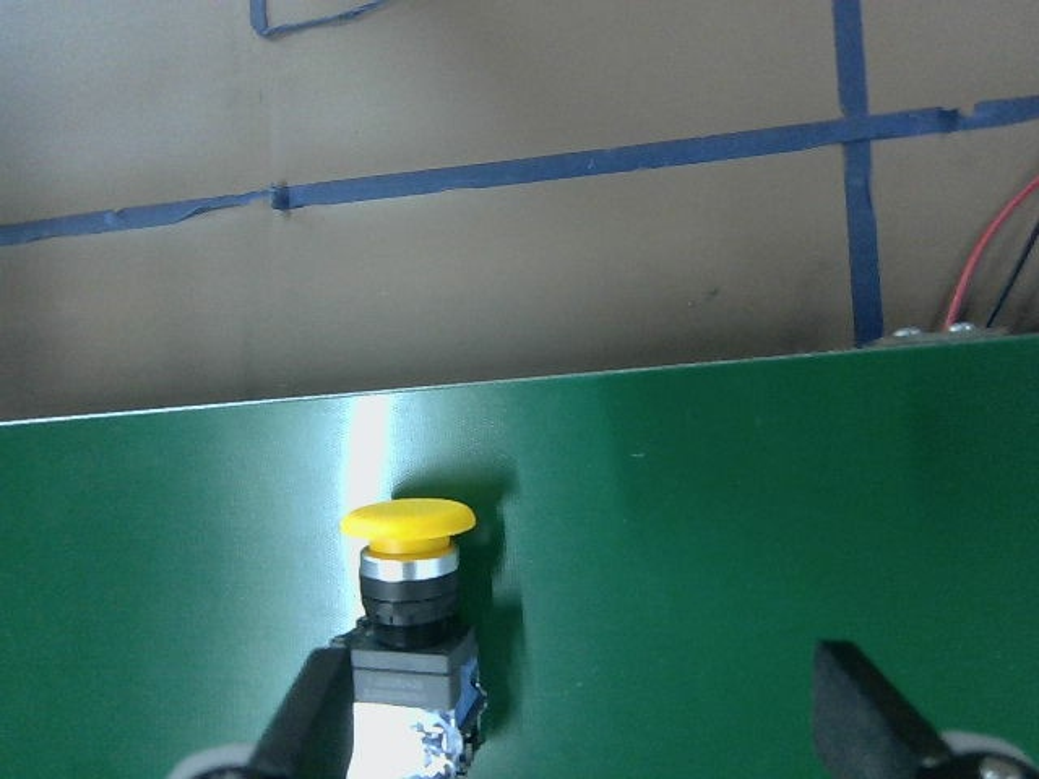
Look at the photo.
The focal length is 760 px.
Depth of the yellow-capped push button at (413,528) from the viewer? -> 22.3 cm from the camera.
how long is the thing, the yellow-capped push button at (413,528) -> I'd guess 3.9 cm.
